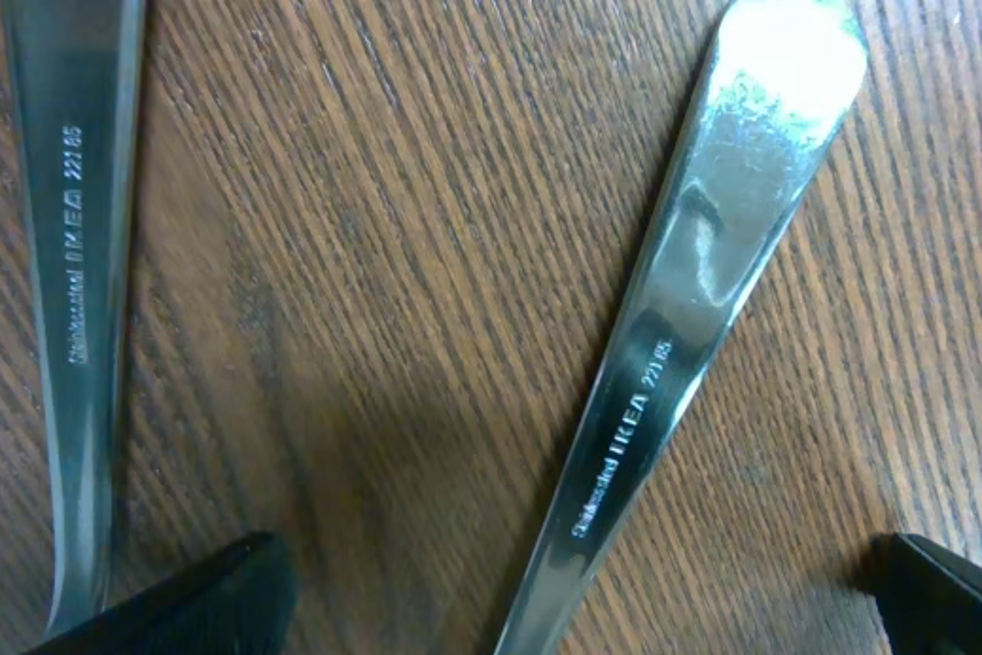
lateral move to align with the slim metal utensil at (x=784, y=69) - Right 2.5 cm.
forward fingertip travel left to the slim metal utensil at (x=784, y=69) - 0.9 cm.
up-down alignment to the slim metal utensil at (x=784, y=69), tool frame - Up 7.0 cm.
